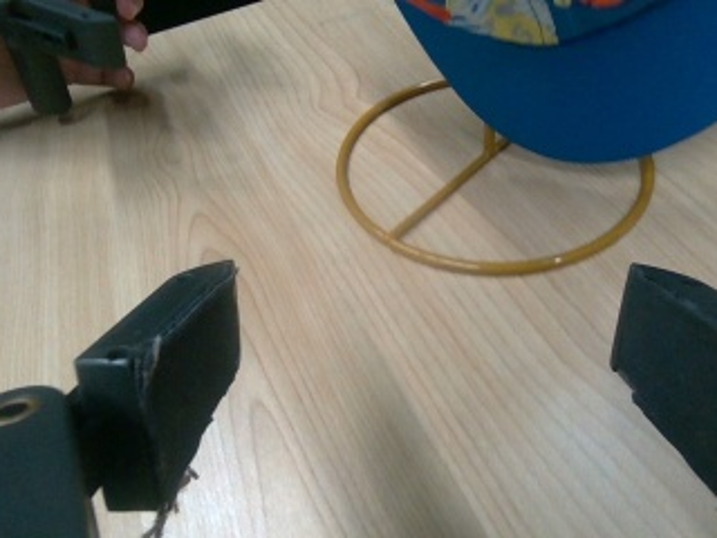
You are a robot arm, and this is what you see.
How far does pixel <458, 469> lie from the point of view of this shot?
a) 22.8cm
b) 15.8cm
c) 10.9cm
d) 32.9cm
b
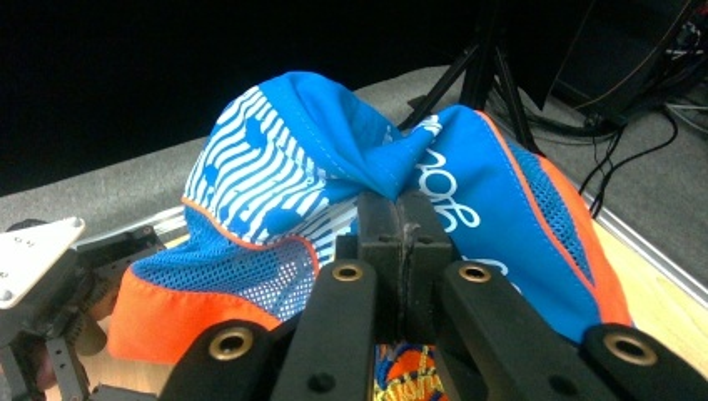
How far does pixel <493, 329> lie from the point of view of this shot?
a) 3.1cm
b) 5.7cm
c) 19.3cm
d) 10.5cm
b
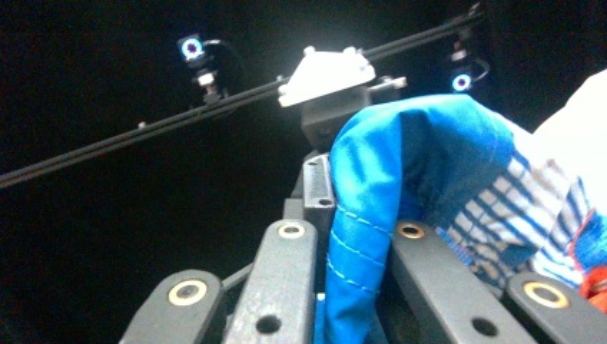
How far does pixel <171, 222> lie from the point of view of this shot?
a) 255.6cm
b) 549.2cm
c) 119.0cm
c
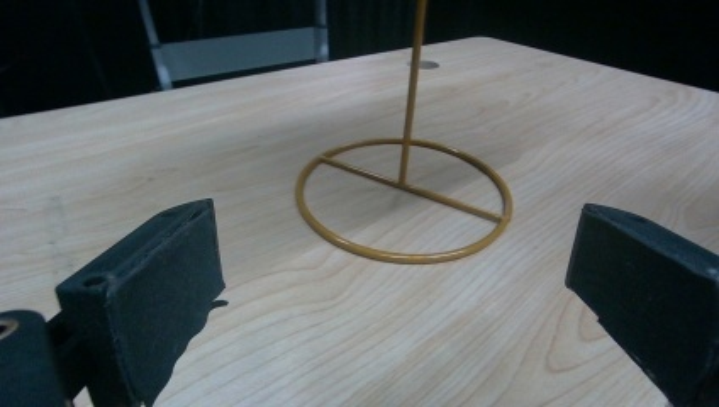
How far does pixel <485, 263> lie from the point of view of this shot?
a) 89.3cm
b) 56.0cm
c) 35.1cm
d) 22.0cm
d
